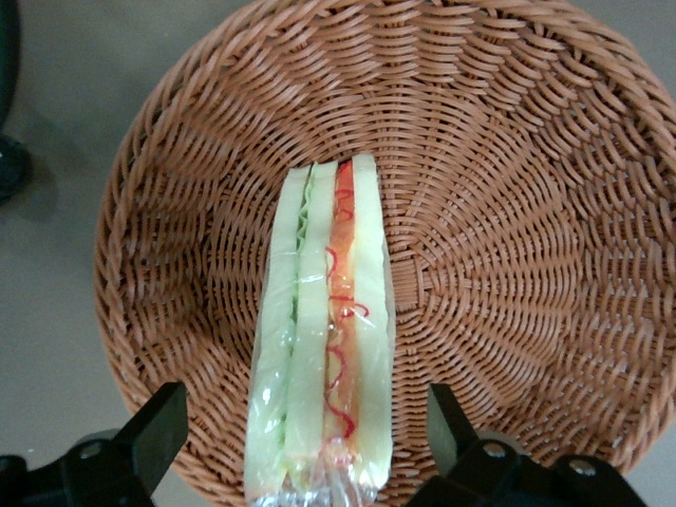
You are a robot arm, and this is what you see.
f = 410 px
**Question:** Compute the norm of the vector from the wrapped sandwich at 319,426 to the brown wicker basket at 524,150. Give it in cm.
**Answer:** 18

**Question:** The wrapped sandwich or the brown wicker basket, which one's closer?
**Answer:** wrapped sandwich

